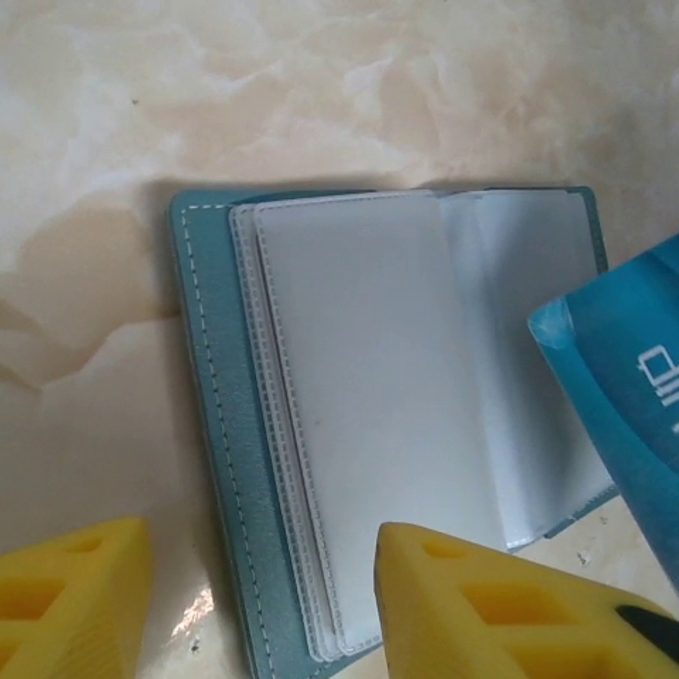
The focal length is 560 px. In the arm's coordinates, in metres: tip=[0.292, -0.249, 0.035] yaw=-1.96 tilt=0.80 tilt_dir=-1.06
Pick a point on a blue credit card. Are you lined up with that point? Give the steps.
Blue credit card: at (631, 343)
Going straight down, the gripper lands at: (214, 530)
Error right in the picture ~ 0.096 m
Error up in the picture ~ 0.040 m
Picture right, in the arm's axes = (cos(yaw), sin(yaw)) = (cos(-1.96), sin(-1.96)) = (-0.379, -0.925)
Picture up, in the arm's axes = (-sin(yaw), cos(yaw)) = (0.925, -0.379)
Move = error right * picture right + error up * picture up = 0.096 * (-0.379, -0.925) + 0.040 * (0.925, -0.379) = (0.001, -0.104) m
Target = tip + move = (0.292, -0.249) + (0.001, -0.104) = (0.293, -0.353) m
Length of the move = sqrt(0.001**2 + (-0.104)**2) = 0.104 m
Lined up (within 0.02 m)? 0.104 >= 0.02, so no
